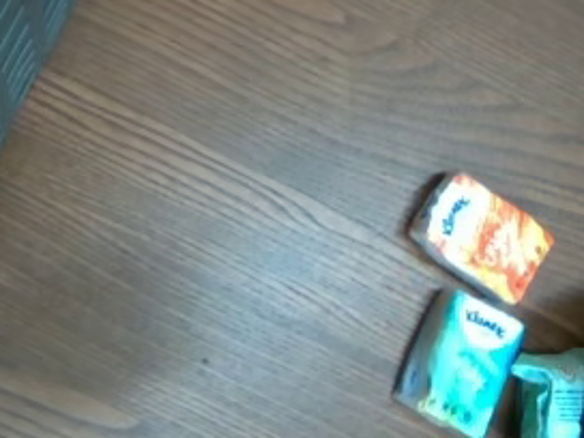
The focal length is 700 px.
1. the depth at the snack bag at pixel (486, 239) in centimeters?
42.2 cm
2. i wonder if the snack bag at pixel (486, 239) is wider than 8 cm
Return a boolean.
False
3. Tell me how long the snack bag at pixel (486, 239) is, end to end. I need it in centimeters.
7.8 cm
